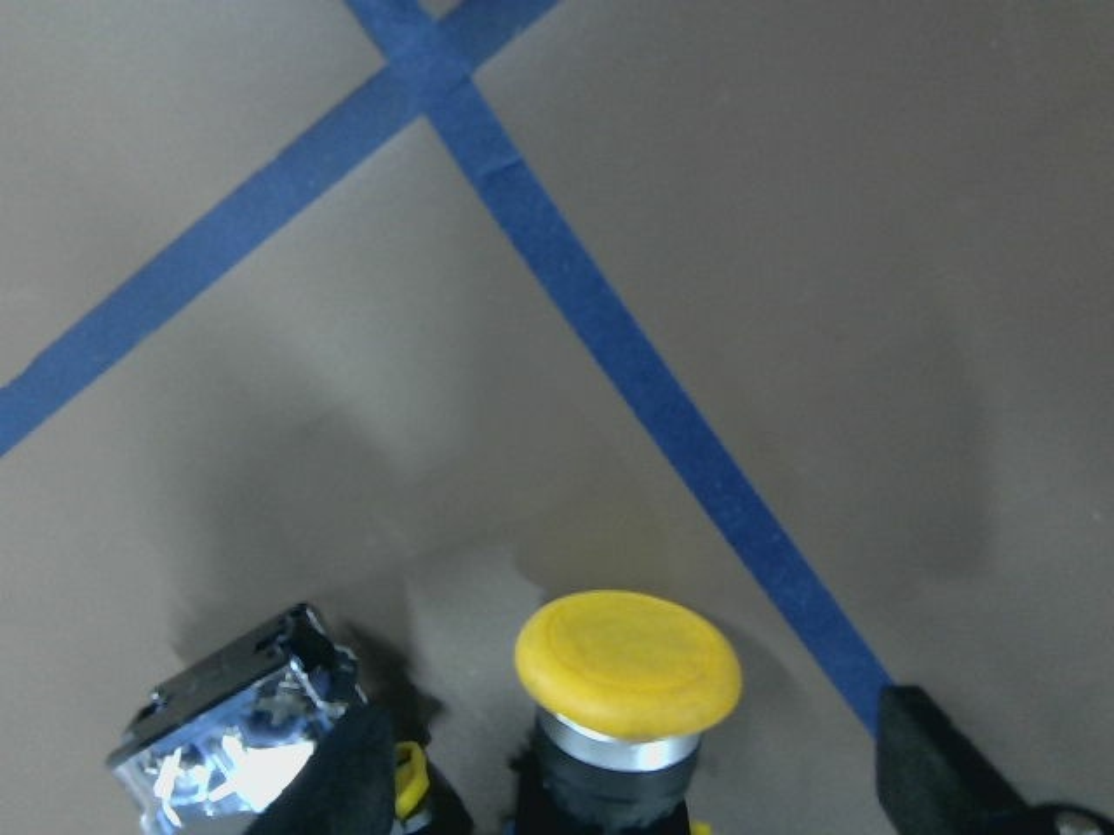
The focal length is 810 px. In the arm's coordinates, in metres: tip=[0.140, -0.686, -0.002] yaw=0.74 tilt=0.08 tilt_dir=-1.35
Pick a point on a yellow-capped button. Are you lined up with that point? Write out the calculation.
Yellow-capped button: pixel (629, 661)
Going straight down, the gripper lands at: (624, 709)
Error right in the picture ≈ 0.000 m
Error up in the picture ≈ 0.021 m
Picture right, in the arm's axes = (cos(yaw), sin(yaw)) = (cos(0.74), sin(0.74)) = (0.738, 0.674)
Picture up, in the arm's axes = (-sin(yaw), cos(yaw)) = (-0.674, 0.738)
Move = error right · picture right + error up · picture up = 0.000 · (0.738, 0.674) + 0.021 · (-0.674, 0.738) = (-0.014, 0.015) m
Target = tip + move = (0.140, -0.686) + (-0.014, 0.015) = (0.126, -0.671) m
Distance to move = √((-0.014)² + 0.015²) = 0.021 m
Lined up (within 0.02 m)? 0.021 ≥ 0.02, so no
